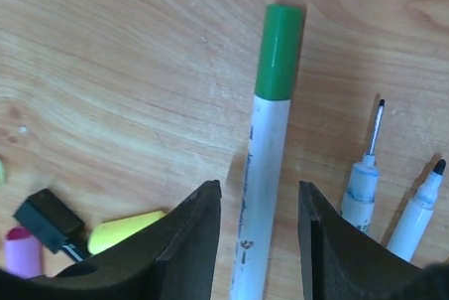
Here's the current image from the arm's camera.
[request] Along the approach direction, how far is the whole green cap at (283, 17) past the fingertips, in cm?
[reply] about 3.6 cm
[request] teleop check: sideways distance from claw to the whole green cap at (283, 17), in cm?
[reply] right 0.9 cm
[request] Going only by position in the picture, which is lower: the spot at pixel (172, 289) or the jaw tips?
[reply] the spot at pixel (172, 289)
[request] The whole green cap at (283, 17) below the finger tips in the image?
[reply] no
